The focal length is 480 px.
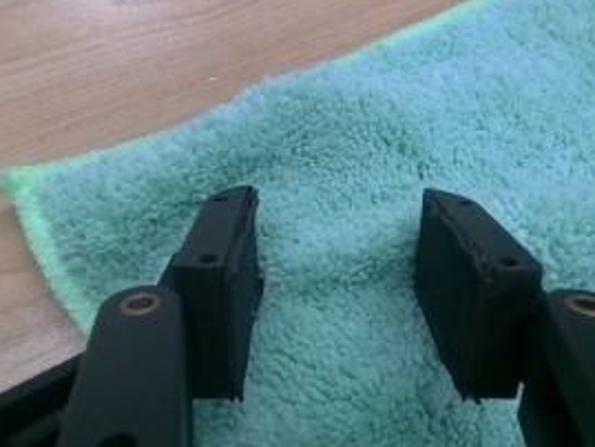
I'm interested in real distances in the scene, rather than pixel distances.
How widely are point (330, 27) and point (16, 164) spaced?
3.74 inches

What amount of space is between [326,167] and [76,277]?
58 millimetres

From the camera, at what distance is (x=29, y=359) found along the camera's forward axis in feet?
0.317

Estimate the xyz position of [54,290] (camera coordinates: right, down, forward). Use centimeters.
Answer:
(-4.9, 1.4, 9.6)

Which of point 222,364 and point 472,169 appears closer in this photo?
point 222,364

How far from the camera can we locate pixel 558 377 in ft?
0.204

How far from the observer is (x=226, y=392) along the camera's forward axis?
76 mm

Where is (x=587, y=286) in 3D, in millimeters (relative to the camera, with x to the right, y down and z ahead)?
(67, 15, 108)

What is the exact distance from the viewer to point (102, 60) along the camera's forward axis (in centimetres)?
13.0

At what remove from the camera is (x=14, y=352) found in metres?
0.097

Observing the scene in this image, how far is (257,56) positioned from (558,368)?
0.111 metres

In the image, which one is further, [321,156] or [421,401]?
[321,156]

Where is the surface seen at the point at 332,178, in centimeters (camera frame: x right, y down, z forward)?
(0.8, -1.0, 11.0)

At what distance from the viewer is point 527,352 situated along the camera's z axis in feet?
0.238

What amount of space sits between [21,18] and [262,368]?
0.383ft

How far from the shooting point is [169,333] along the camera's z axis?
0.065 meters

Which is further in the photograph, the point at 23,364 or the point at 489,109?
the point at 489,109

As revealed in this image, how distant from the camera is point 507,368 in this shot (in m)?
0.074

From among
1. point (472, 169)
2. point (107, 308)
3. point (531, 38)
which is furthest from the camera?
point (531, 38)

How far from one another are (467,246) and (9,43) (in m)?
0.127

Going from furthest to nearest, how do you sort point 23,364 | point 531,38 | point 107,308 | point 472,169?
1. point 531,38
2. point 472,169
3. point 23,364
4. point 107,308

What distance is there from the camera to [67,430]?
0.164ft

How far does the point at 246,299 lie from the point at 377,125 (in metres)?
0.057
